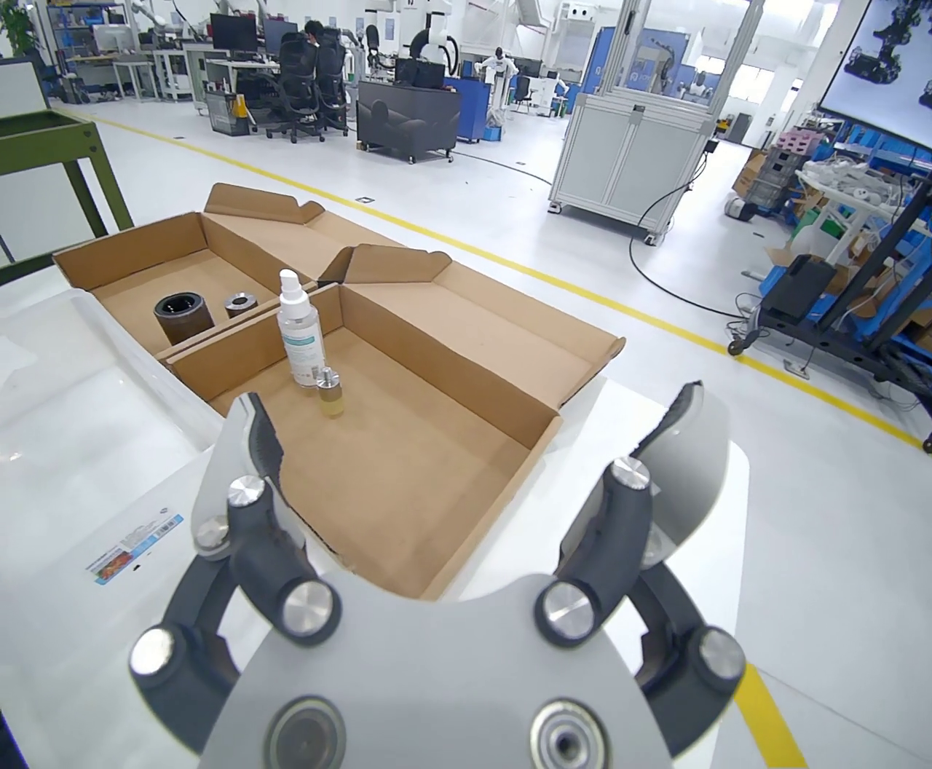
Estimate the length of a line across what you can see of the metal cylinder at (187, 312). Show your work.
True span ≈ 5.0 cm
Endpoints: (161, 325), (205, 304)
Span in the image = √((205 − 161)² + (325 − 304)²) = 49 px
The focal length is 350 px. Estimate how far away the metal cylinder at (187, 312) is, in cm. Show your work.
Depth = focal length × true span / span in the image = 350 × 5.0 / 49 = 35.7 cm
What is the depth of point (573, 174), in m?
2.713
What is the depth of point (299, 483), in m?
0.326
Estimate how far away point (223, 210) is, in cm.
59.0
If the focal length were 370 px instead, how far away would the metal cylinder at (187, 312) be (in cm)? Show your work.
Depth = focal length × true span / span in the image = 370 × 5.0 / 49 = 37.8 cm
